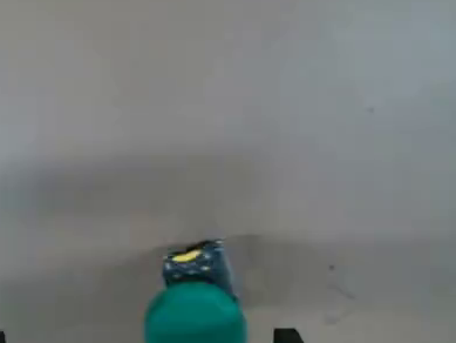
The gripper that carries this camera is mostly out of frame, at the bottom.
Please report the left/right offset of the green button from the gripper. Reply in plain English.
My estimate is 18 mm to the right.
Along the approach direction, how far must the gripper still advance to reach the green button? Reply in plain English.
It's 14 mm.
